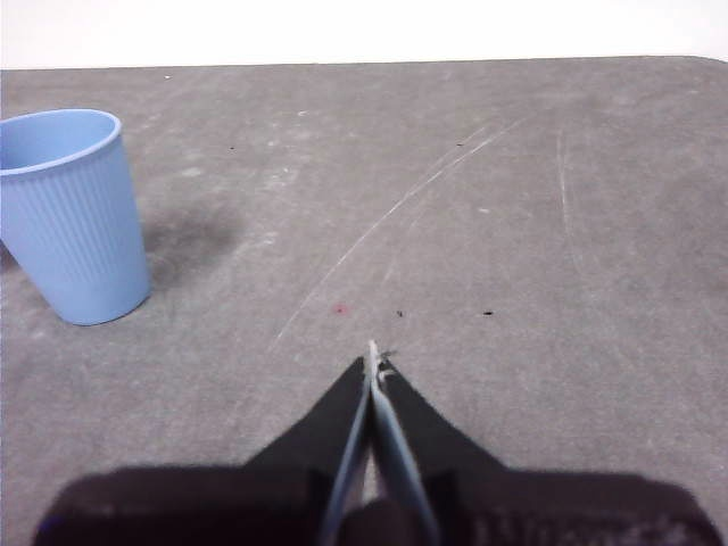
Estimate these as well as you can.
Input: is point x=64, y=226 nearer to camera compared to point x=679, y=217
Yes or no?
Output: yes
Input: Could you check if point x=510, y=419 is closer to the camera than 0.2m? Yes or no?
Output: no
Input: What's the depth of point x=59, y=372 in this frame?
Output: Point x=59, y=372 sits about 0.274m away.
Input: How long would a straight line from point x=124, y=362 to point x=59, y=372 be?
Output: Around 0.033m, point to point.
Input: From this vantage point, how far off is point x=83, y=386?
Output: The depth is 0.267m.
Input: If I'm looking through this camera, how far away is point x=469, y=314?
Output: Its depth is about 0.301m.
Input: What's the depth to point x=124, y=362?
Output: Looks like 0.279m.
